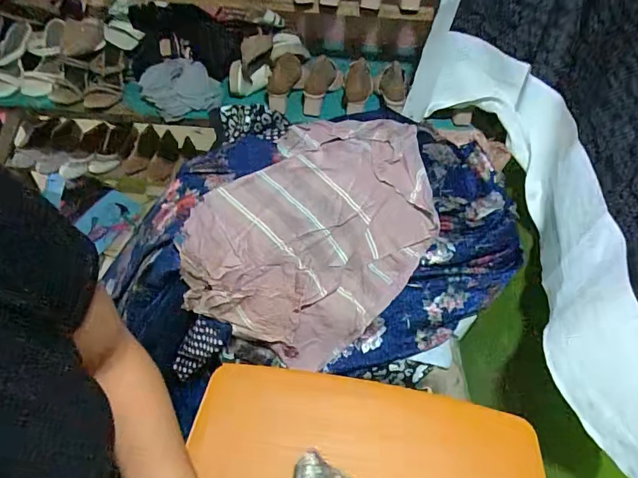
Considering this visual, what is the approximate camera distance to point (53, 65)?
116.0 centimetres

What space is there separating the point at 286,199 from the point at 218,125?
18.78 inches

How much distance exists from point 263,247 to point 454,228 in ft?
1.236

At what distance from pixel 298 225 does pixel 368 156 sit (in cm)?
20.8

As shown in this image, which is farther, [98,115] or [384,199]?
[98,115]

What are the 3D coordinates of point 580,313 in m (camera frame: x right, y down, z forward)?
(0.448, 0.127, 0.736)

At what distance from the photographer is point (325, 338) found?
2.522 ft

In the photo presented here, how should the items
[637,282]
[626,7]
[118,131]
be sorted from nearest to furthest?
[637,282]
[626,7]
[118,131]

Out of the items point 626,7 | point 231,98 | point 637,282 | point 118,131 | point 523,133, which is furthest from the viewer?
point 118,131

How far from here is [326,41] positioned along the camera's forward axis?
1.436 metres

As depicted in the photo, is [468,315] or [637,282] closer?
[637,282]

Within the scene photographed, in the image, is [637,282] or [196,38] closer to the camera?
[637,282]

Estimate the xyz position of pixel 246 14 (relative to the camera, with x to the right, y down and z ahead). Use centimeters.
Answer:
(-21.5, -66.7, 128.0)

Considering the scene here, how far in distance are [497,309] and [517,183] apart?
348 millimetres

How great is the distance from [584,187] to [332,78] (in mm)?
715

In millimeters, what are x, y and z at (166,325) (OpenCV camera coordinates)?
(-324, 183, 914)

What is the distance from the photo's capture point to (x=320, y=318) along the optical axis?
0.755m

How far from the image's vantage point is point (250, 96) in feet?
3.928

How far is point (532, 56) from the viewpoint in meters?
1.050

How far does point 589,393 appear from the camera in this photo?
2.185 feet

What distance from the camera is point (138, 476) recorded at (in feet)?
1.331

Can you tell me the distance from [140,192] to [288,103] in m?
0.928

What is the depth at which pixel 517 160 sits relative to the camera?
3.462 ft
